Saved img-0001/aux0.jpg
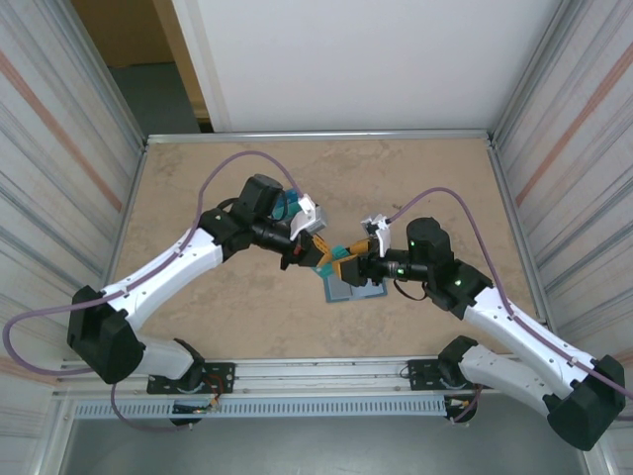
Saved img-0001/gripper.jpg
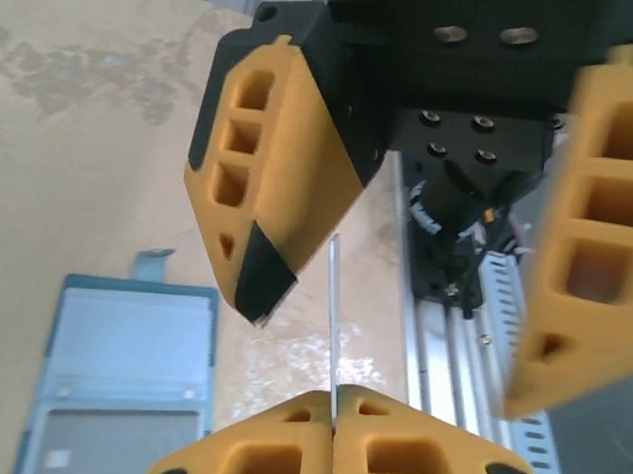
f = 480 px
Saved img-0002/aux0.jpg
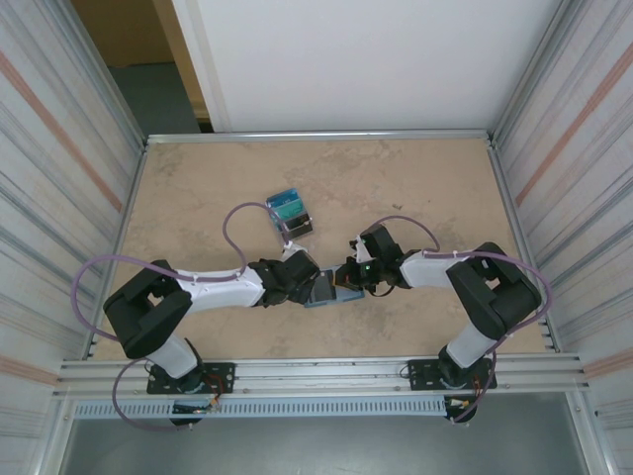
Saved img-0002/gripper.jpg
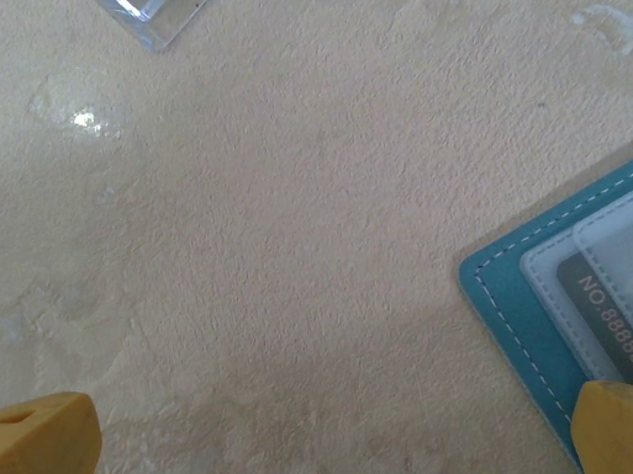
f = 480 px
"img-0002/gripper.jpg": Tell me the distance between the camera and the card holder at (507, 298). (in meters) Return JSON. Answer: {"estimate_m": 0.098}
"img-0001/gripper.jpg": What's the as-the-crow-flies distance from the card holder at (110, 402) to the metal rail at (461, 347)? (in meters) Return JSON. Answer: {"estimate_m": 0.274}
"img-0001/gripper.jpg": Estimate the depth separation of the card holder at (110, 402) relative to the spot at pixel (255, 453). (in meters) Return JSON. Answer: {"estimate_m": 0.220}
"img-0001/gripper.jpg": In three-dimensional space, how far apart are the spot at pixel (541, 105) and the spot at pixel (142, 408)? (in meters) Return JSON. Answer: {"estimate_m": 0.277}
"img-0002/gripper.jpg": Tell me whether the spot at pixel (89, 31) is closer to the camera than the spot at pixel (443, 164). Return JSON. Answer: {"estimate": false}
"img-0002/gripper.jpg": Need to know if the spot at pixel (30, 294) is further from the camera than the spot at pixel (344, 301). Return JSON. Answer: {"estimate": true}
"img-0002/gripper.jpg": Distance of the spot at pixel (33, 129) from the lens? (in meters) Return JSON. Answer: {"estimate_m": 0.134}
